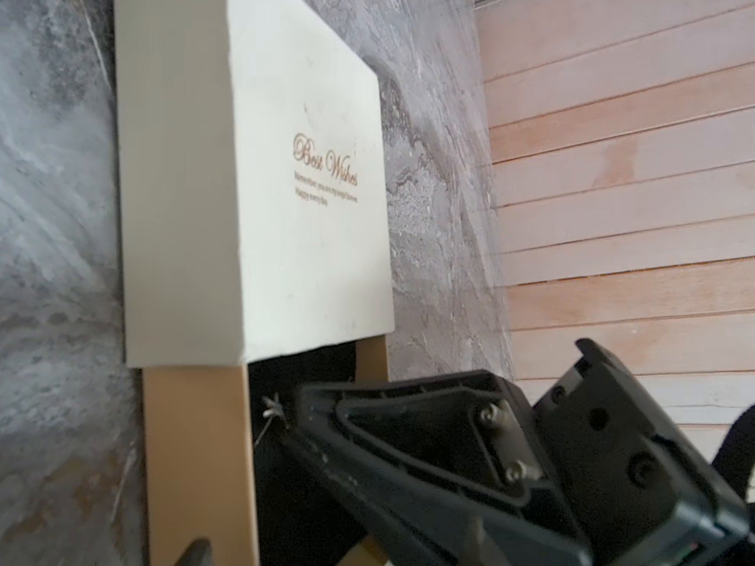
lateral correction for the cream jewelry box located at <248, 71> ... Left
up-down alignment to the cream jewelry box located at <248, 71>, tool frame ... 7.4 centimeters up
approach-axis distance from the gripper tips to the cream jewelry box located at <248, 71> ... 6.1 centimeters
